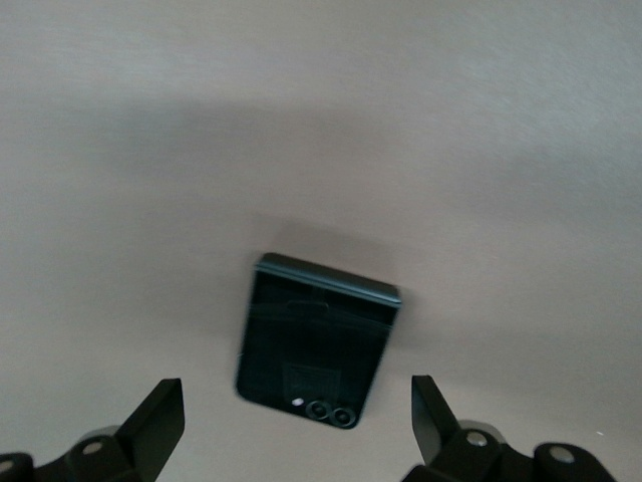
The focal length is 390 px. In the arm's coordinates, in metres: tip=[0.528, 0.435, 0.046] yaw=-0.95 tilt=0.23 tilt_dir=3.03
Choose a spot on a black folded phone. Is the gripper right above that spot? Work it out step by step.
Black folded phone: pixel (316, 346)
Where the gripper would land: (309, 349)
Error right in the picture ≈ 0.003 m
Error up in the picture ≈ 0.003 m
Picture right, in the arm's axes = (cos(yaw), sin(yaw)) = (cos(-0.95), sin(-0.95)) = (0.582, -0.813)
Picture up, in the arm's axes = (-sin(yaw), cos(yaw)) = (0.813, 0.582)
Move = error right · picture right + error up · picture up = 0.003 · (0.582, -0.813) + 0.003 · (0.813, 0.582) = (0.004, -0.001) m
Target = tip + move = (0.528, 0.435) + (0.004, -0.001) = (0.532, 0.434) m
Length of the move = √(0.004² + (-0.001)²) = 0.004 m
Lined up (within 0.02 m)? 0.004 < 0.02, so yes
